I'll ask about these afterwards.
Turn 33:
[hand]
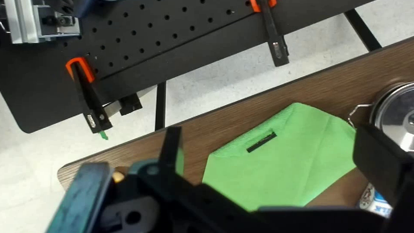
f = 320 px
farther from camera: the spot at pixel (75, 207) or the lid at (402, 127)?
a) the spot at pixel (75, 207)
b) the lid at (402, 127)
b) the lid at (402, 127)

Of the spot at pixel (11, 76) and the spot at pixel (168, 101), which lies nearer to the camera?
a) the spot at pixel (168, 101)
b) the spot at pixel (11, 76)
b) the spot at pixel (11, 76)

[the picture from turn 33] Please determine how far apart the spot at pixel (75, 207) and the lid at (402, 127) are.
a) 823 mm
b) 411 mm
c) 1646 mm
b) 411 mm

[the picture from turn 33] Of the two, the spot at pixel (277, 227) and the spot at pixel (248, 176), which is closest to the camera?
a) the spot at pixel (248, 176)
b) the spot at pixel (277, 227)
b) the spot at pixel (277, 227)

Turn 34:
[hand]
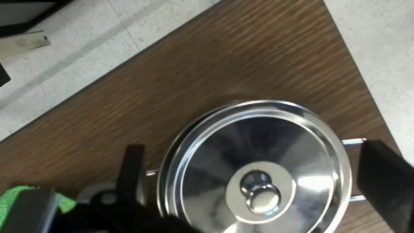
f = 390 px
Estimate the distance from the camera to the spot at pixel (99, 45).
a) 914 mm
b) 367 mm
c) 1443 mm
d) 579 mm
a) 914 mm

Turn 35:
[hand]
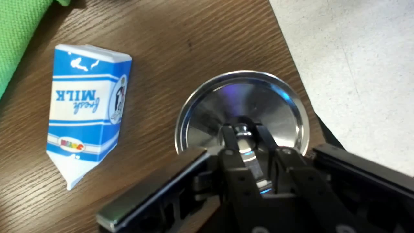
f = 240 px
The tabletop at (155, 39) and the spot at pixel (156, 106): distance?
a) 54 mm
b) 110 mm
a) 54 mm

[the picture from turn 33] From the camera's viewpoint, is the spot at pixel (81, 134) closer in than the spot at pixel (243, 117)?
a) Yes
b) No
b) No

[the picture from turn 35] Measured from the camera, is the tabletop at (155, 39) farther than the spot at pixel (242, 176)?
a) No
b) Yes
b) Yes

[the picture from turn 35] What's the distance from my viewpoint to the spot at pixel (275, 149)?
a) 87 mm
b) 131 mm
b) 131 mm

